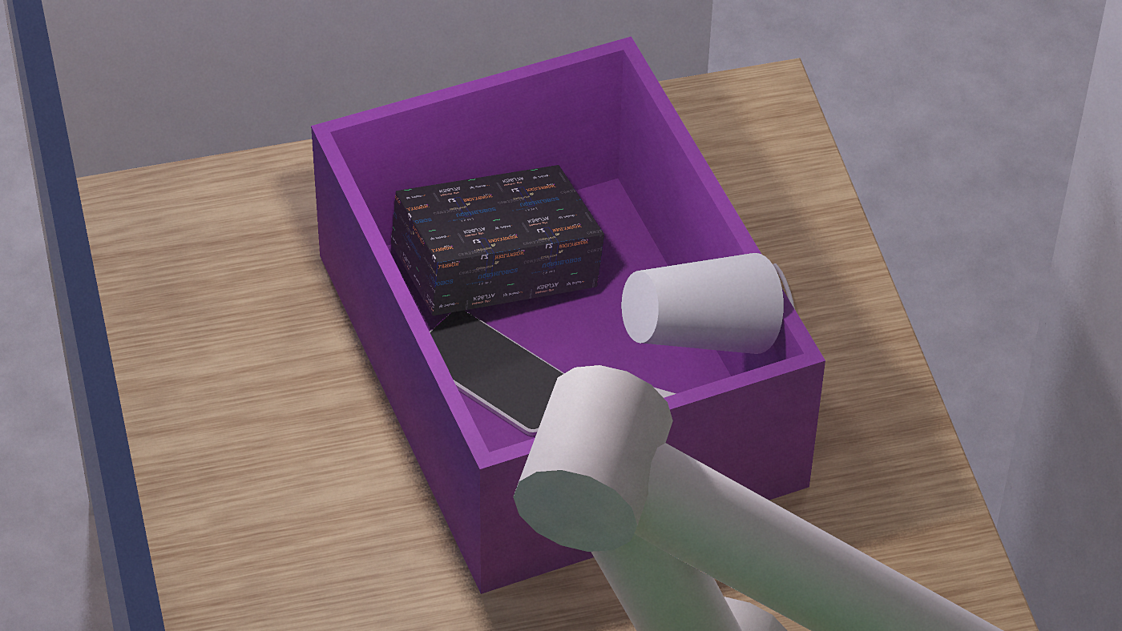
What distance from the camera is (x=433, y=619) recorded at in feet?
8.256

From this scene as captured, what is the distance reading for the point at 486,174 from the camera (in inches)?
108.59

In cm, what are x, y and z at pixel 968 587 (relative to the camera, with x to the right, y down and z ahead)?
(33.8, 22.6, 254.5)

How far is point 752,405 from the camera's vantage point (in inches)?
97.89

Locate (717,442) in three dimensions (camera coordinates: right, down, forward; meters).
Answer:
(0.128, 0.104, 2.506)

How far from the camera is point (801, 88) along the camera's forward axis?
291.7cm

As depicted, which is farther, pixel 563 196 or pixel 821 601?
pixel 563 196

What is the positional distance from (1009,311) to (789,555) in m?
1.791

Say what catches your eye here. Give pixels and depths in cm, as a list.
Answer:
- phone (495,370): 267.3 cm

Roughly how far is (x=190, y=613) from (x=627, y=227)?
1.843 feet

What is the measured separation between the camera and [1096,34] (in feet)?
14.028

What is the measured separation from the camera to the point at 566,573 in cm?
254.8

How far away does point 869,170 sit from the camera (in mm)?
4101

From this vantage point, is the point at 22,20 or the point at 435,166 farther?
the point at 435,166

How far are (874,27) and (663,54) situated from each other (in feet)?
3.267

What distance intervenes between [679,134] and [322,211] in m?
0.324

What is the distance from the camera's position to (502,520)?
8.096 ft

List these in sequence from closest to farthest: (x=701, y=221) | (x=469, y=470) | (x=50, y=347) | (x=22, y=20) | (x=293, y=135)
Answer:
(x=22, y=20) → (x=469, y=470) → (x=701, y=221) → (x=293, y=135) → (x=50, y=347)
